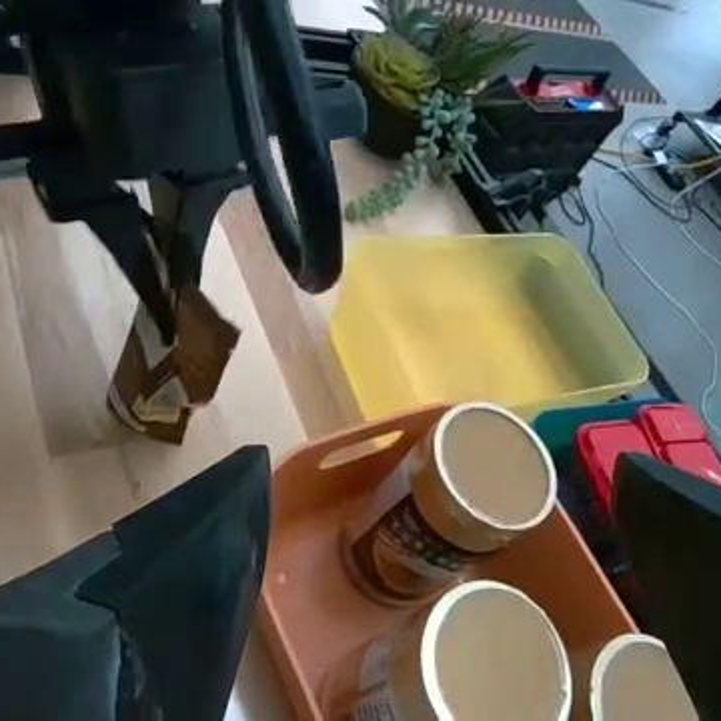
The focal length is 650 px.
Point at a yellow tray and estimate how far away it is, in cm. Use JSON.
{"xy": [473, 319], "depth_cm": 48.9}
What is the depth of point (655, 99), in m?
3.36
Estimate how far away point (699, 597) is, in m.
0.08
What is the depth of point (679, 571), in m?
0.09
